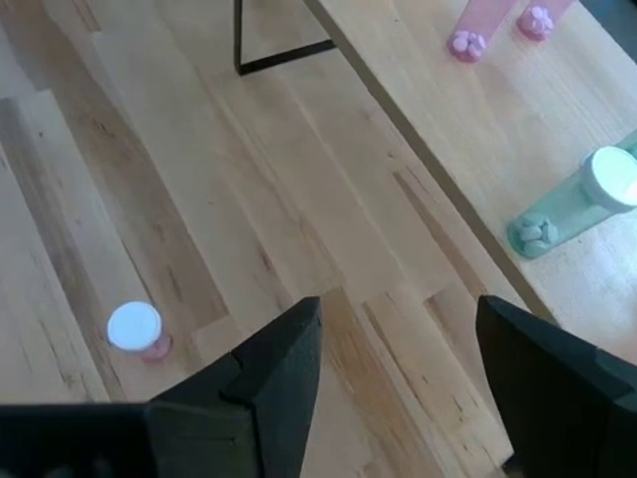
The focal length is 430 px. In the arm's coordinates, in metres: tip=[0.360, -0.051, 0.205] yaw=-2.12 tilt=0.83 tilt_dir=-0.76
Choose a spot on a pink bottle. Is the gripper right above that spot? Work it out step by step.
Pink bottle: at (467, 28)
Where the gripper would land: (311, 396)
Gap right in the image ≈ 0.065 m
Gap up in the image ≈ 0.197 m
Image right, in the arm's axes = (cos(yaw), sin(yaw)) = (cos(-2.12), sin(-2.12)) = (-0.522, -0.853)
Image up, in the arm's axes = (-sin(yaw), cos(yaw)) = (0.853, -0.522)
Move = gap right * image right + gap up * image up = 0.065 * (-0.522, -0.853) + 0.197 * (0.853, -0.522) = (0.134, -0.158) m
New position = tip + move = (0.360, -0.051) + (0.134, -0.158) = (0.494, -0.209) m
Length of the move = sqrt(0.134^2 + (-0.158)^2) = 0.207 m
Lined up (within 0.02 m)? 0.207 >= 0.02, so no
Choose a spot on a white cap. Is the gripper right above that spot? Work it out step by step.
White cap: at (134, 327)
Where the gripper would land: (311, 396)
Gap right in the image ≈ -0.104 m
Gap up in the image ≈ 0.025 m
Image right, in the arm's axes = (cos(yaw), sin(yaw)) = (cos(-2.12), sin(-2.12)) = (-0.522, -0.853)
Image up, in the arm's axes = (-sin(yaw), cos(yaw)) = (0.853, -0.522)
Move = gap right * image right + gap up * image up = -0.104 * (-0.522, -0.853) + 0.025 * (0.853, -0.522) = (0.076, 0.076) m
New position = tip + move = (0.360, -0.051) + (0.076, 0.076) = (0.436, 0.025) m
Length of the move = sqrt(0.076^2 + 0.076^2) = 0.107 m
Lined up (within 0.02 m)? 0.107 >= 0.02, so no
